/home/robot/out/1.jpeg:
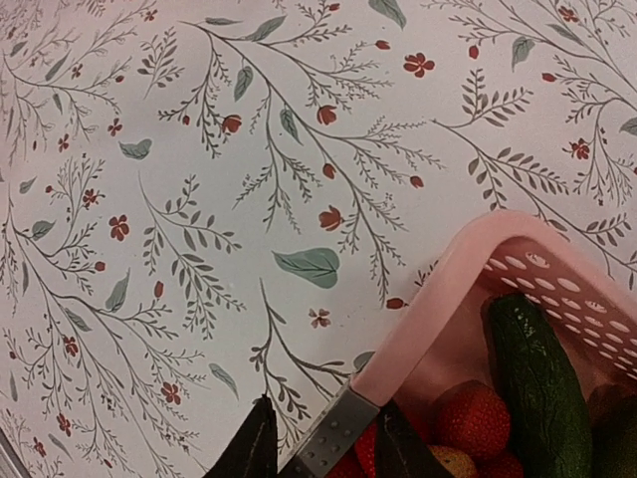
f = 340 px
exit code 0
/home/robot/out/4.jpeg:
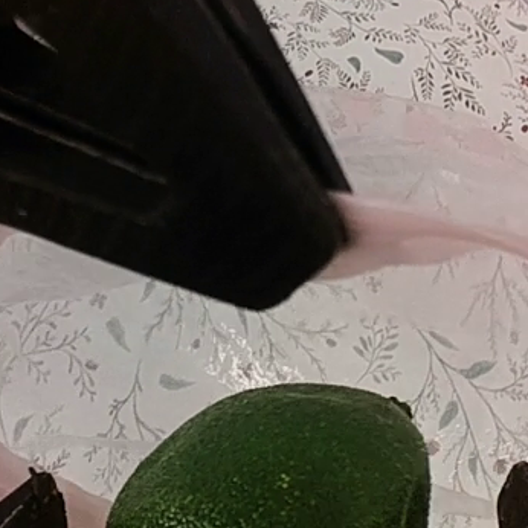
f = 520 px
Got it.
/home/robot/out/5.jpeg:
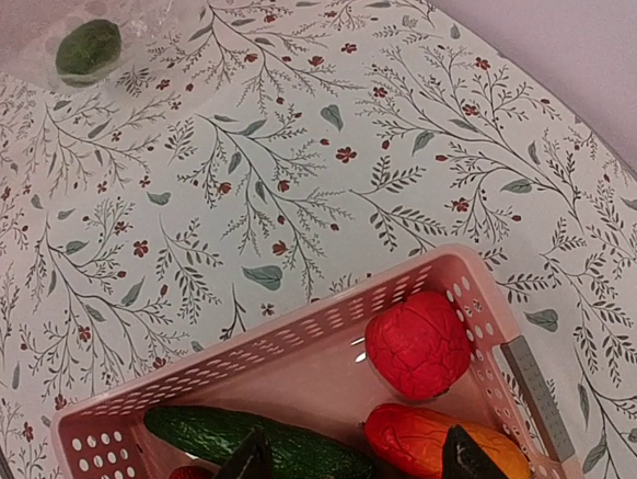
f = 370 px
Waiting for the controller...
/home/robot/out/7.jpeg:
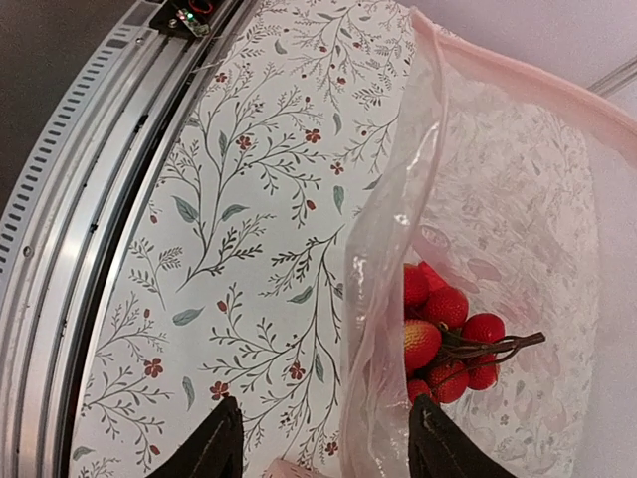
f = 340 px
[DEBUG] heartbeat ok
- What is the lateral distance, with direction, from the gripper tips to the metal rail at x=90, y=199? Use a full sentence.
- The arm's lateral step to align the jaws with the metal rail at x=90, y=199 is 224mm to the left.
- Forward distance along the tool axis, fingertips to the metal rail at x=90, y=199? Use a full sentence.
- The gripper's remaining advance to be level with the metal rail at x=90, y=199 is 205mm.
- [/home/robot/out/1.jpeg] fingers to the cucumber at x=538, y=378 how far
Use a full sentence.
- The separation between the fingertips and the cucumber at x=538, y=378 measures 95mm.
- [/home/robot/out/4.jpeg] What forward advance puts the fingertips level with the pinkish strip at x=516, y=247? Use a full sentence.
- Ignoring sideways offset, the pinkish strip at x=516, y=247 is ahead of the fingertips along the gripper's axis by 286mm.
